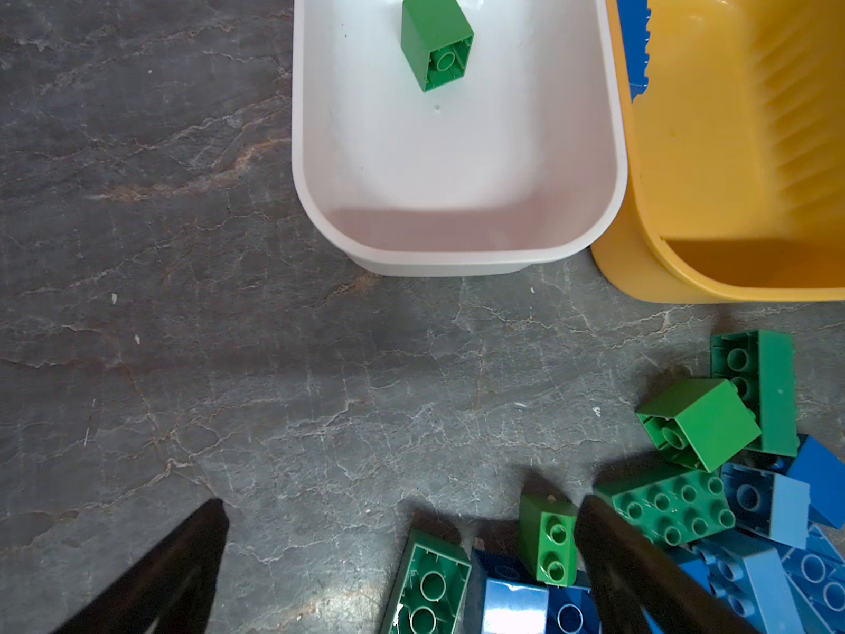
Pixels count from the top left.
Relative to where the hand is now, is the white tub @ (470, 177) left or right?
Relative to my fingers, the white tub @ (470, 177) is on my right.

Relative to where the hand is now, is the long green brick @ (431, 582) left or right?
Relative to my fingers, the long green brick @ (431, 582) is on my right.

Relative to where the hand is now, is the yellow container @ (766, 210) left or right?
Relative to my fingers, the yellow container @ (766, 210) is on my right.

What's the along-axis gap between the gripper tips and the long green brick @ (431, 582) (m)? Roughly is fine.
The approach-axis offset between the TCP and the long green brick @ (431, 582) is 0.05 meters.

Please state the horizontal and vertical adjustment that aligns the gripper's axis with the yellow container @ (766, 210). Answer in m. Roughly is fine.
To center the yellow container @ (766, 210) on the tool axis, the gripper moves 0.25 meters right and 0.04 meters up.

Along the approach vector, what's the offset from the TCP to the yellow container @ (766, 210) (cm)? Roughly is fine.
The along-axis distance from the fingertips to the yellow container @ (766, 210) works out to 18 centimeters.

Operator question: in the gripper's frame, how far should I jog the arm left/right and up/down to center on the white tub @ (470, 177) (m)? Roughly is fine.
To line the gripper up with the white tub @ (470, 177) in its own frame, it should move 0.05 meters right and 0.06 meters up.

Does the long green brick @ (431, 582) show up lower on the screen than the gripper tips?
Yes.

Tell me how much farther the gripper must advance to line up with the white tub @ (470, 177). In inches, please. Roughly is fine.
Moving straight along its axis, the tool tip reaches the level of the white tub @ (470, 177) after 8 inches.

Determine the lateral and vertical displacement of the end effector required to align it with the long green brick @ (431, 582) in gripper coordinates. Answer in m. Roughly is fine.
The alignment correction needed for the long green brick @ (431, 582) in the gripper's own frame is 0.02 meters right and 0.11 meters down.

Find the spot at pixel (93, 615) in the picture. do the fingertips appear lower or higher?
In the picture, the fingertips appear higher than the spot at pixel (93, 615).

